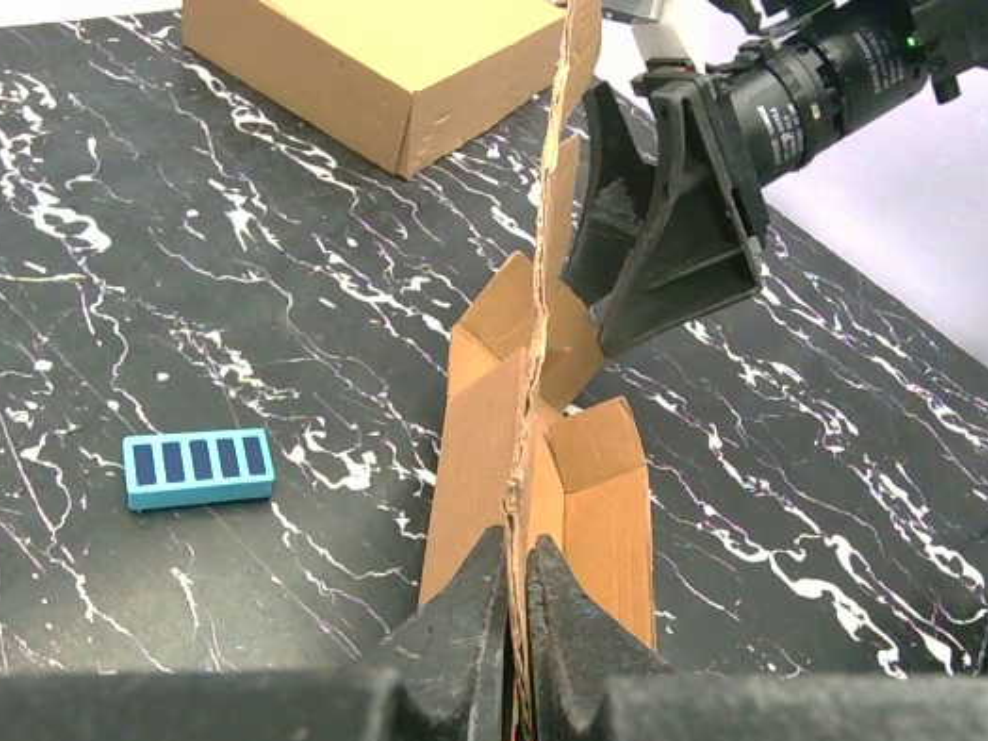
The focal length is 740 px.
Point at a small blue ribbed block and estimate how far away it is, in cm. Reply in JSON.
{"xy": [214, 466], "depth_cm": 31.3}
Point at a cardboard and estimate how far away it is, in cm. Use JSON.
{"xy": [402, 80], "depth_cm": 47.1}
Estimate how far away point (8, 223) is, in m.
0.370
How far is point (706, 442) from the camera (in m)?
0.458
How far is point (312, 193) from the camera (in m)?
0.468
